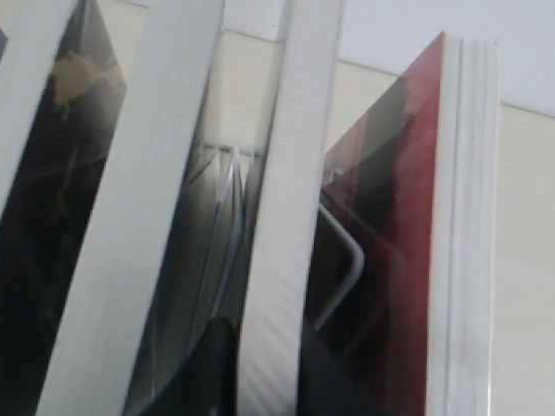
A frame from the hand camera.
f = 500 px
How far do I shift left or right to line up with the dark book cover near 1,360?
Left 60 mm
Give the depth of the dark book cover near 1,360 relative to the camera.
Approx. 117 mm
